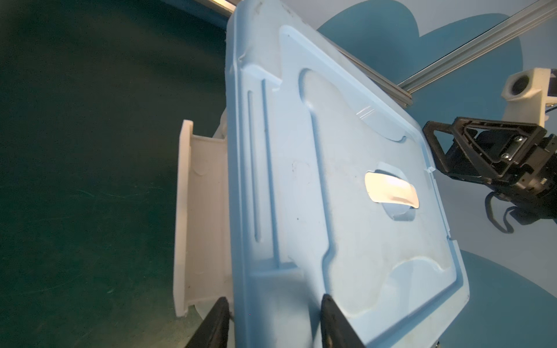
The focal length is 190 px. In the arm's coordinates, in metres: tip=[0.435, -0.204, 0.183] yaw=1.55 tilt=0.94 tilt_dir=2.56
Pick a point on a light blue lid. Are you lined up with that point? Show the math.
Light blue lid: at (318, 128)
Going straight down, the gripper lands at: (273, 297)
Gap right in the picture ≈ 0.031 m
Gap up in the picture ≈ 0.093 m
Picture right, in the arm's axes = (cos(yaw), sin(yaw)) = (cos(1.55), sin(1.55)) = (0.021, 1.000)
Picture up, in the arm's axes = (-sin(yaw), cos(yaw)) = (-1.000, 0.021)
Move = gap right · picture right + gap up · picture up = 0.031 · (0.021, 1.000) + 0.093 · (-1.000, 0.021) = (-0.092, 0.033) m
Goal = tip + move = (0.435, -0.204) + (-0.092, 0.033) = (0.343, -0.171) m
Distance to move = √((-0.092)² + 0.033²) = 0.098 m
Lined up (within 0.02 m)? 0.098 ≥ 0.02, so no
